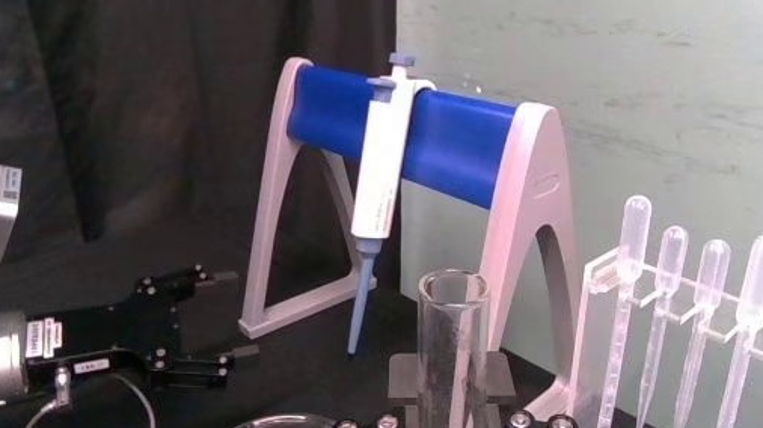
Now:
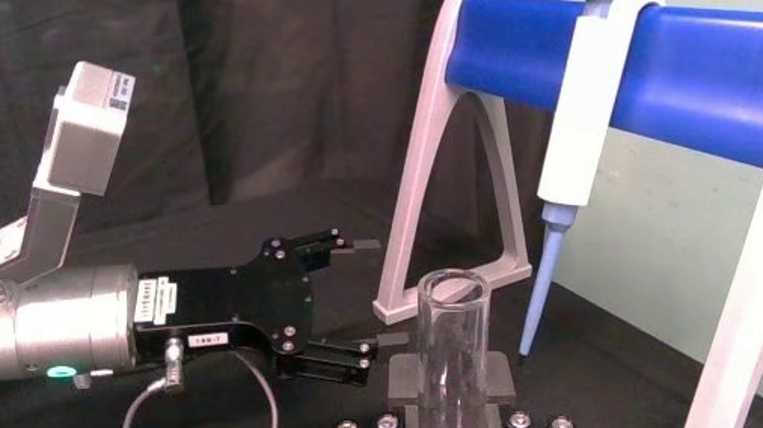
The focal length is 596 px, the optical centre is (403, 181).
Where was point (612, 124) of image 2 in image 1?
[403, 176]
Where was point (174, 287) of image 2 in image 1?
[59, 325]
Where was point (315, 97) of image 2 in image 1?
[182, 136]
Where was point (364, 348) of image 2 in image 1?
[222, 360]
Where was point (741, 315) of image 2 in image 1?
hidden
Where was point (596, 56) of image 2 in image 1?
[385, 129]
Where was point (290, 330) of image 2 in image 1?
[161, 352]
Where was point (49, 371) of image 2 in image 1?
out of view
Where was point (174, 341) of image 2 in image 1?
[61, 370]
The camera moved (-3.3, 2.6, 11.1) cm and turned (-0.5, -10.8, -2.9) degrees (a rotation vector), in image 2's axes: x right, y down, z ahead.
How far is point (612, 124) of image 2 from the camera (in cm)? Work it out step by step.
In image 1: (403, 176)
Lens distortion: small
Without the rotation = (403, 176) rotated by (0.5, 10.8, 2.9) degrees = (517, 174)
Shift in x = 517 − 612 = -95 px
Pixels from centre = 517 − 403 = 114 px
Depth = (focal length × move right − pixels from centre × move ahead) / shift = (596 × (-3.3) − 114 × 11.1) / (-95) = (-1966.8 − 1265.4) / (-95) = -3232.2 / (-95) = 34.0 cm
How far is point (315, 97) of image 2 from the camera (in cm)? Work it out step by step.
In image 1: (182, 136)
Lens distortion: small
Without the rotation = (182, 136) rotated by (0.5, 10.8, 2.9) degrees = (305, 125)
Shift in y = 125 − 97 = 28 px
Pixels from centre = 125 − 181 = -56 px
Depth = (focal length × move down − pixels from centre × move ahead) / shift = (596 × 2.6 − (-56) × 11.1) / 28 = (1549.6 − (-621.6)) / 28 = 2171.2 / 28 = 77.5 cm
